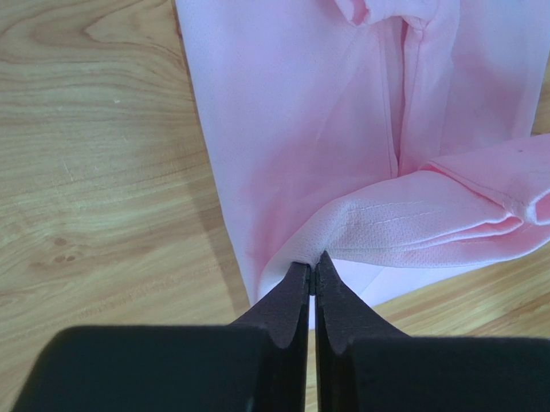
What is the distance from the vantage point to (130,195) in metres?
0.214

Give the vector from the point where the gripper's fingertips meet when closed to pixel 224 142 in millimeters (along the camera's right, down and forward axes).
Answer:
(-43, -55, 62)

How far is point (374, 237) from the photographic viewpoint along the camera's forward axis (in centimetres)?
14.3

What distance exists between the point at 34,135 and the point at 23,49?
0.039m

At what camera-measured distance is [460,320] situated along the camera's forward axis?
1.069ft

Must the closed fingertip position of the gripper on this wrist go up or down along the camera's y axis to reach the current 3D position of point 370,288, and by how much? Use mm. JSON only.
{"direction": "down", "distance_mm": 42}

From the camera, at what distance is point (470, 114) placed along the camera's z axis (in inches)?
9.28

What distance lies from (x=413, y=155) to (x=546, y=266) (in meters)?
0.216

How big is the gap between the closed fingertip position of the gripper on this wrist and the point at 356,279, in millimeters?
130

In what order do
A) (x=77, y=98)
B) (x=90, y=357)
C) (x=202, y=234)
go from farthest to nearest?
(x=202, y=234) > (x=77, y=98) > (x=90, y=357)

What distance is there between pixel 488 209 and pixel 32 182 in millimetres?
219

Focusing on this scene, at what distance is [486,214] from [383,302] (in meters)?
0.164

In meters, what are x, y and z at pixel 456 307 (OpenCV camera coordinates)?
(0.164, 0.092, 0.317)

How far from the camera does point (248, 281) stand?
0.250m

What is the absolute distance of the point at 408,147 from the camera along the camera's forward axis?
0.228 m

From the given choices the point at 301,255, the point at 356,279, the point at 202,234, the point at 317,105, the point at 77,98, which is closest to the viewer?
the point at 301,255

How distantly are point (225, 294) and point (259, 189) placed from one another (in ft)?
0.262

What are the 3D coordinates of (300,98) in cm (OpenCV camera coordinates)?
(1.5, -6.1, 20.9)

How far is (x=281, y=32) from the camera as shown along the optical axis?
19.4 centimetres

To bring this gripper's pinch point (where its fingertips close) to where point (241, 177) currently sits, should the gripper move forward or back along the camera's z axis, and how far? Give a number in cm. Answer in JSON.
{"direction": "forward", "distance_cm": 7.1}

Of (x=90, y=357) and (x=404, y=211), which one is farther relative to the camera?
(x=404, y=211)

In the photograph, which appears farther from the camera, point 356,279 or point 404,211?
point 356,279

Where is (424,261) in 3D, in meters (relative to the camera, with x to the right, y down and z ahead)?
(0.063, 0.023, 0.150)

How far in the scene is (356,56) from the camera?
20.7 cm

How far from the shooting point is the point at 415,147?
229mm

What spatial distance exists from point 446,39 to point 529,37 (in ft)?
0.232

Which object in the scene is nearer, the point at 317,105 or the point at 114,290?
the point at 317,105
